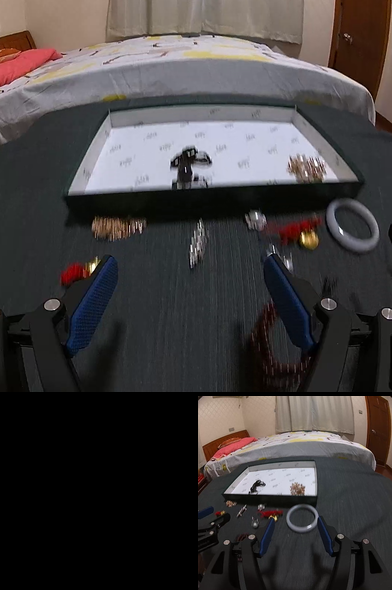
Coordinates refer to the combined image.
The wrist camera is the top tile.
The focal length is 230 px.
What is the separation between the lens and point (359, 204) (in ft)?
0.703

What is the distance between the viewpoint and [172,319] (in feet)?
0.474

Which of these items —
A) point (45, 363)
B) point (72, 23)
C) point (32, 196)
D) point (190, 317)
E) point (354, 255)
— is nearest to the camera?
point (45, 363)

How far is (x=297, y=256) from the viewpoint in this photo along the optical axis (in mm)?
182

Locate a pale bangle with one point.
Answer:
(353, 230)

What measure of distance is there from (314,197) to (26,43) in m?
2.429

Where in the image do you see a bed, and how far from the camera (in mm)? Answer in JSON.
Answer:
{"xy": [154, 68], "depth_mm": 531}

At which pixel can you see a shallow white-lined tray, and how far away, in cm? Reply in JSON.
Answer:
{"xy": [87, 179], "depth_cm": 25.2}

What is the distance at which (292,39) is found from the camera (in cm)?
152.3

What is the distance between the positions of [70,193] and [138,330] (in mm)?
134

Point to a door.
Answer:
(360, 15)

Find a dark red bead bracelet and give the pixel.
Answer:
(266, 346)

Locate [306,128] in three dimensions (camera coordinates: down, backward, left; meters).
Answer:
(-0.110, -0.332, -0.181)

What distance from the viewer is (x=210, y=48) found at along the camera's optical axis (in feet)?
2.503

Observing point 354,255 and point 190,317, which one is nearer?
point 190,317

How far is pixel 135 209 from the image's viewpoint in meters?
0.206

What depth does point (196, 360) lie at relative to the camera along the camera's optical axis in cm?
12.2

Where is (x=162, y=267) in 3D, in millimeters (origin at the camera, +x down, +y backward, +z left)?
(57, -176, 26)

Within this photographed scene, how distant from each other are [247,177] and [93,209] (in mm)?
169

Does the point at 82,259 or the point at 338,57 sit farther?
the point at 338,57

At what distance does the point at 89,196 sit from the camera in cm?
19.0

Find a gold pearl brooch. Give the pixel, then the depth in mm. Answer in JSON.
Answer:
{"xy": [306, 169], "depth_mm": 253}

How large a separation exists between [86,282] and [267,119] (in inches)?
14.70
